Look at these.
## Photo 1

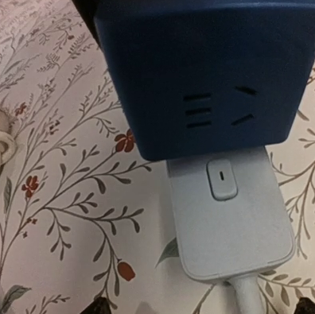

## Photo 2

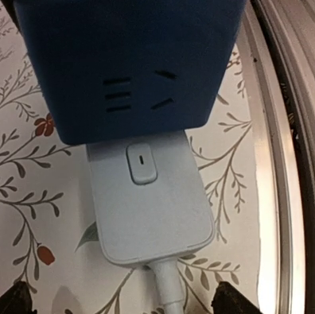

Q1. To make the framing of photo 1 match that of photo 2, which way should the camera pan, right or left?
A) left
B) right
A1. B

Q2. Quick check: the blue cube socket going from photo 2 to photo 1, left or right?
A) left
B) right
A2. B

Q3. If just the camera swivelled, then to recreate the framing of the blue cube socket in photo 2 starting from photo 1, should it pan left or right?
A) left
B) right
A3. B

